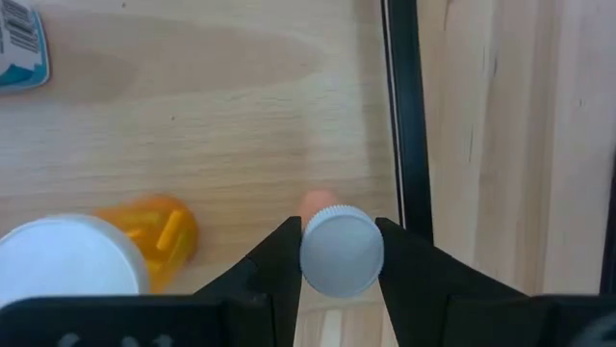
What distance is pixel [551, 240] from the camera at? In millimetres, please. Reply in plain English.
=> It's roughly 319mm from the lens.
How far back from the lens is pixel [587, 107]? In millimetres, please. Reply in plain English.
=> Depth: 307mm.
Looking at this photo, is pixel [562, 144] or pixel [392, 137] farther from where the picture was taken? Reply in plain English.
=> Pixel [562, 144], it's more distant.
